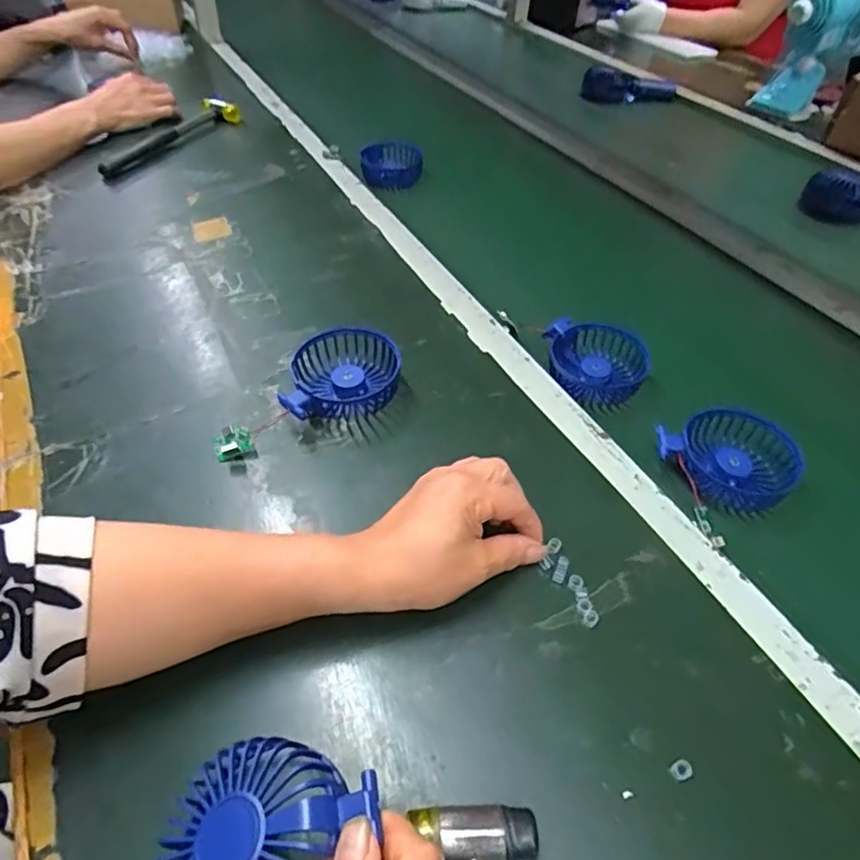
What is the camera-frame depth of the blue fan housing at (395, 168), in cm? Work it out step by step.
Edge pixels: (360, 165), (423, 165)
Real size parallel to the image plane ≈ 9.1 cm
Size in pixels = 423 - 360 = 63 px
Focal length ≈ 580 px
Depth = focal length · real size / size in pixels = 580 · 9.1 / 63 = 83.8 cm
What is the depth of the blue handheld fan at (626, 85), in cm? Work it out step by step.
Edge pixels: (582, 80), (674, 99)
Real size parallel to the image plane ≈ 18.6 cm
Size in pixels = √((674 - 582)² + (99 - 80)²) = 94 px
Depth = focal length · real size / size in pixels = 580 · 18.6 / 94 = 114.8 cm
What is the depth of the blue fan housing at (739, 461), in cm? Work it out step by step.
Edge pixels: (660, 458), (803, 458)
Real size parallel to the image plane ≈ 11.6 cm
Size in pixels = 803 - 660 = 143 px
Depth = focal length · real size / size in pixels = 580 · 11.6 / 143 = 47.0 cm
